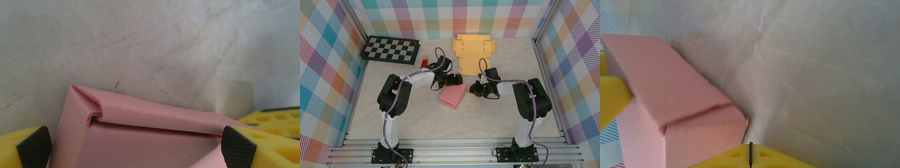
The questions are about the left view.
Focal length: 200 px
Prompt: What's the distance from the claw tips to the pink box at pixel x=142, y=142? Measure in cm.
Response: 1.0 centimeters.

